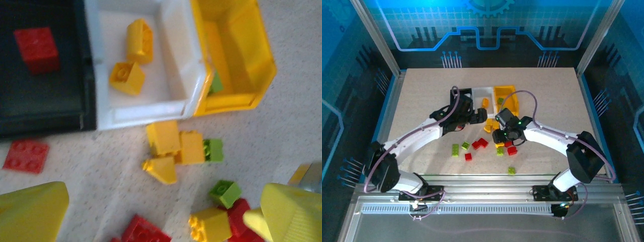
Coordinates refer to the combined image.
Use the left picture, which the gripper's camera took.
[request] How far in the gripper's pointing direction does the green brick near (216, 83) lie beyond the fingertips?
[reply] around 207 millimetres
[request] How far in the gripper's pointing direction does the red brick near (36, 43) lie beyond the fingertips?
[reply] around 140 millimetres
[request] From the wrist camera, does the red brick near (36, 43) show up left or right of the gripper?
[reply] left
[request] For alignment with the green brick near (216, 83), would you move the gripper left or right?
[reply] right
